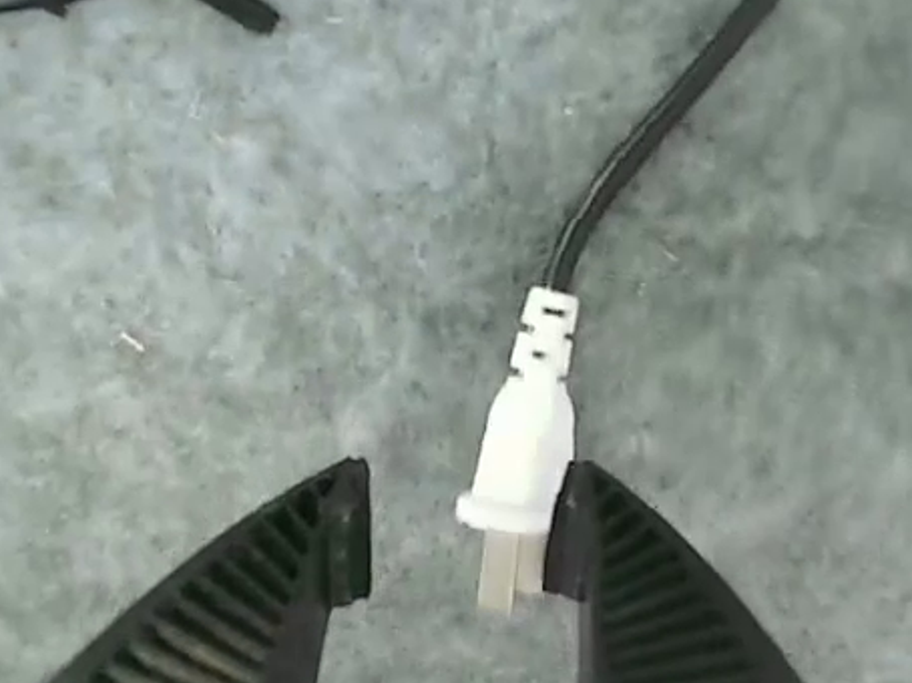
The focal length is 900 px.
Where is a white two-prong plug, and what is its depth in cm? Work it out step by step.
Pixel: (525, 452)
Edges: (482, 440), (572, 461)
Span in the image = sqrt((572 - 482)^2 + (461 - 440)^2) = 92 px
Real span: about 1.5 cm
Distance from the camera = focal length * real span / span in the image = 900 * 1.5 / 92 = 14.7 cm
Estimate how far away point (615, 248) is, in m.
0.149
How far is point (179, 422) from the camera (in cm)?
15.7
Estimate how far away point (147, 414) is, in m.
0.156
